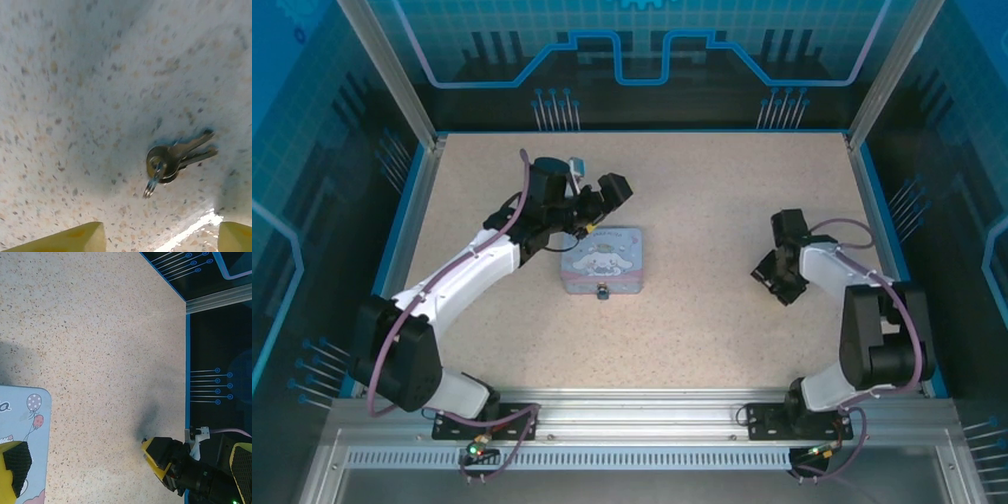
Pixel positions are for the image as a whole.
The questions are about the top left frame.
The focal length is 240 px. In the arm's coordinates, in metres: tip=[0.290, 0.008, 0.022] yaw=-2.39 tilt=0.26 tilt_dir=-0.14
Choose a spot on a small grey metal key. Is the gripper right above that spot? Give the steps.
Small grey metal key: at (175, 159)
Where the gripper would land: (166, 214)
Gap right in the image ≈ 0.003 m
Gap up in the image ≈ 0.027 m
Image right, in the arm's axes = (cos(yaw), sin(yaw)) = (cos(-2.39), sin(-2.39)) = (-0.731, -0.683)
Image up, in the arm's axes = (-sin(yaw), cos(yaw)) = (0.683, -0.731)
Move = gap right × image right + gap up × image up = 0.003 × (-0.731, -0.683) + 0.027 × (0.683, -0.731) = (0.016, -0.022) m
Goal = tip + move = (0.290, 0.008) + (0.016, -0.022) = (0.306, -0.014) m
Distance to move = √(0.016² + (-0.022)²) = 0.027 m
Lined up (within 0.02 m)? 0.027 ≥ 0.02, so no
